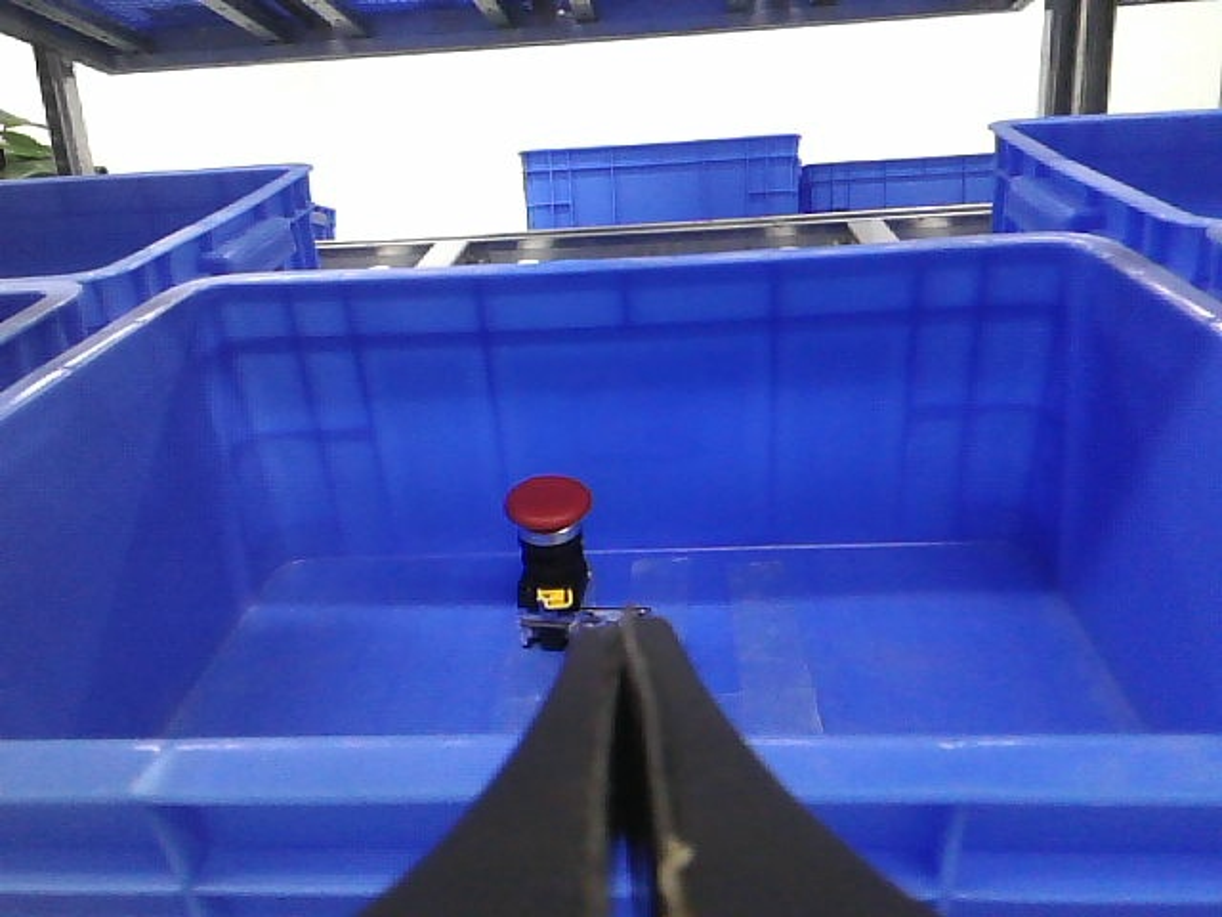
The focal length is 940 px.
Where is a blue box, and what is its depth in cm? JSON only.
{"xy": [1156, 167], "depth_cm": 72.7}
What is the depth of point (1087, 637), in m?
0.424
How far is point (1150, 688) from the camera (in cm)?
37.2
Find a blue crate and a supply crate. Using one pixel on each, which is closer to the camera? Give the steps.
Blue crate: at (745, 176), depth: about 146.1 cm
Supply crate: at (167, 249), depth: about 53.3 cm
Comparison: 53.3 < 146.1
Answer: supply crate
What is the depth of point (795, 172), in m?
1.456
